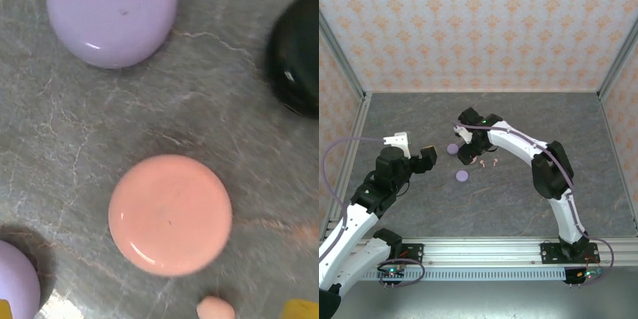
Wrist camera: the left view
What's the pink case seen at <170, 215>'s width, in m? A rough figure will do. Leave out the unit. 0.05
